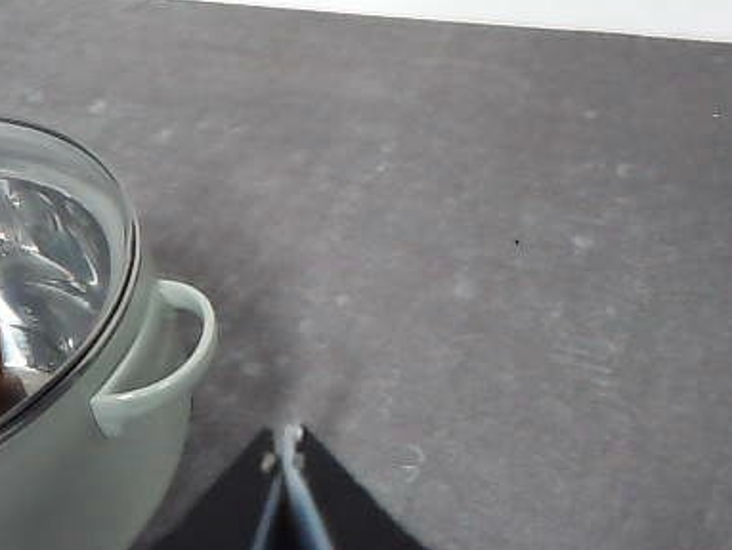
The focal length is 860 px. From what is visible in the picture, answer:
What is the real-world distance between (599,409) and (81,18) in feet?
2.11

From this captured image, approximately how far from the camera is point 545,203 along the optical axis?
1.957 feet

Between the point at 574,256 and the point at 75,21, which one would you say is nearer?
the point at 574,256

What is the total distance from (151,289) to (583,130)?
1.301 ft

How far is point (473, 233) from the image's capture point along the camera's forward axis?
1.890 ft

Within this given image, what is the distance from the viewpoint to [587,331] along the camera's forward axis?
509 mm

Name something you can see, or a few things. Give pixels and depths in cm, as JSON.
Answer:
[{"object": "pot", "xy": [41, 497], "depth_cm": 32.3}]

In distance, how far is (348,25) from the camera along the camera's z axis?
0.80 metres

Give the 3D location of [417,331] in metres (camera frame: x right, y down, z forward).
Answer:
(0.030, 0.033, 0.514)

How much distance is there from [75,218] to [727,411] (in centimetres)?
34.7

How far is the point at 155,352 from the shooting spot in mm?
362

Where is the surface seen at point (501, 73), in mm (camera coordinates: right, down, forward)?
(110, -165, 722)

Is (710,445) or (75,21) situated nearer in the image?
(710,445)

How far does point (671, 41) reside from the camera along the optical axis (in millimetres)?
745

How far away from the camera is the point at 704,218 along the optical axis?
0.58 meters

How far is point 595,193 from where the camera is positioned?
0.60 metres

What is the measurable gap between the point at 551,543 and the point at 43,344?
281 millimetres

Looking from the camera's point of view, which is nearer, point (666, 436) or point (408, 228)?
point (666, 436)
